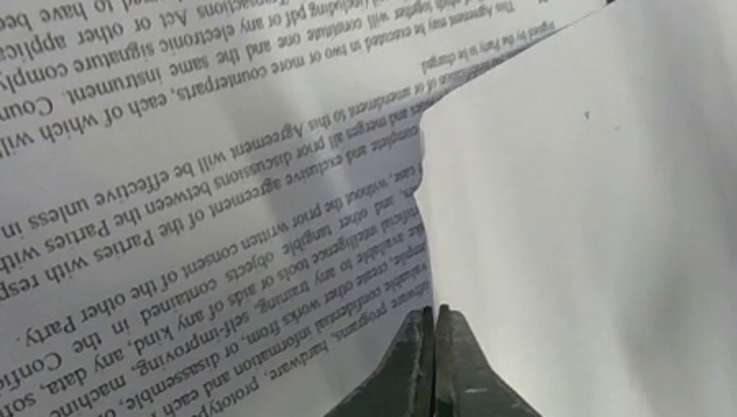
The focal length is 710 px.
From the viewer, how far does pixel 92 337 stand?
0.121m

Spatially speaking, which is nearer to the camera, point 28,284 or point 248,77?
point 28,284

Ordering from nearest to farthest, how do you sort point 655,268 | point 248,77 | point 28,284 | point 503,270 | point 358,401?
point 358,401, point 28,284, point 248,77, point 503,270, point 655,268

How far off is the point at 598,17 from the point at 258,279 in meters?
0.129

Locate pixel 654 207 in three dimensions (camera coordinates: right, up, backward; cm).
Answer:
(9.1, 0.0, -21.7)

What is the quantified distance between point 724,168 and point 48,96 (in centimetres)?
22.0

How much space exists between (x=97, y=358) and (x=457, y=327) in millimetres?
61

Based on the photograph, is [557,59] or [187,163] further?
[557,59]

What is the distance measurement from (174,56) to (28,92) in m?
0.025

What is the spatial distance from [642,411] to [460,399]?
0.474 ft

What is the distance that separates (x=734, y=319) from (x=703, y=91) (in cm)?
8.4

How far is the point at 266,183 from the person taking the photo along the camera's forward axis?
0.460 feet

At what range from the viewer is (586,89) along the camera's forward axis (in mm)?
199

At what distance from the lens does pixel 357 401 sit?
0.094m

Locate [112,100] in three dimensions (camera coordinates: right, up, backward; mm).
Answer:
(-42, 18, -125)

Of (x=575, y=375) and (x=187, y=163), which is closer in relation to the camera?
(x=187, y=163)

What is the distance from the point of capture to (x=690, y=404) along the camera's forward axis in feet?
0.746

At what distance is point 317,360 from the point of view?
0.145 m

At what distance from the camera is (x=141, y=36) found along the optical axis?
5.03 inches

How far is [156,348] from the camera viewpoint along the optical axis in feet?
0.418

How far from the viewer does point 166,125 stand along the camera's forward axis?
13.0 cm

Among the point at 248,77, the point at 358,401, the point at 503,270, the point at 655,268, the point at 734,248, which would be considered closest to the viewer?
the point at 358,401

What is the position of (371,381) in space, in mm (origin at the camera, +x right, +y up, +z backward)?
(1, -25, -102)
